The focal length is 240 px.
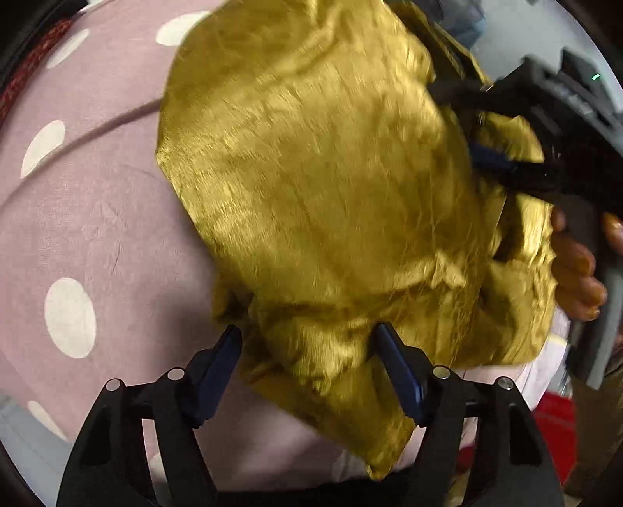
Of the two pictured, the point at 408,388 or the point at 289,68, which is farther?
the point at 289,68

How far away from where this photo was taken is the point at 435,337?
0.132 metres

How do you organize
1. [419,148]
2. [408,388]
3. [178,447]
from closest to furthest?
1. [178,447]
2. [408,388]
3. [419,148]

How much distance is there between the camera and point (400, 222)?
0.416 feet

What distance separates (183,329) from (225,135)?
12.8cm

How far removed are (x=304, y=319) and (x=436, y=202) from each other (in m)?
0.108

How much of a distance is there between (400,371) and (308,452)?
0.585 ft

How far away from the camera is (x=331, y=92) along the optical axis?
11.1cm

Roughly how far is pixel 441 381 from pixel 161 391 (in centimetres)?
9.8

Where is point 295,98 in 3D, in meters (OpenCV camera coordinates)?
(-0.007, -0.089, 0.108)

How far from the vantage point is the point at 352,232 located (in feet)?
0.382

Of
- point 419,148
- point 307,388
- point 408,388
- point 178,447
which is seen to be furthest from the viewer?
point 419,148

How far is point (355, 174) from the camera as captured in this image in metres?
0.119

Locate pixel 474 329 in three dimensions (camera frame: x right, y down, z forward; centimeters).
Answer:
(14.9, 6.0, 17.3)

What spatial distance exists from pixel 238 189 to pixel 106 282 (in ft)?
0.420

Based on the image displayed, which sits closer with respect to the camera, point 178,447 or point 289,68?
point 178,447

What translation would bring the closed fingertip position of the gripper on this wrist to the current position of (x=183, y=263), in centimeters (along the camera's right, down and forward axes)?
(-8.5, -3.4, 1.8)

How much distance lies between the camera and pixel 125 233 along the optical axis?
133mm

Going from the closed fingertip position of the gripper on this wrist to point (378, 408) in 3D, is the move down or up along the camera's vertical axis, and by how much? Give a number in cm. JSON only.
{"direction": "down", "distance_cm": 3.9}

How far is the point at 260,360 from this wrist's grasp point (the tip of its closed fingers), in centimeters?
4.4

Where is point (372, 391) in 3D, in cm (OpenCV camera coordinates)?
(3.2, 6.4, 10.4)

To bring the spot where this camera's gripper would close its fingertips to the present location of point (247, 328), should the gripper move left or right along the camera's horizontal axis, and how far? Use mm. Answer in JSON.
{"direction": "left", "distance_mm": 37}

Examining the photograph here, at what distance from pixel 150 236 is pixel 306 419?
0.511ft

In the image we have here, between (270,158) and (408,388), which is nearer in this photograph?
(408,388)

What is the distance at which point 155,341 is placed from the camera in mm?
141

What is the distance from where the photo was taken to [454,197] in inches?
5.26

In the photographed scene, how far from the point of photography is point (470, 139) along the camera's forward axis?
137 millimetres
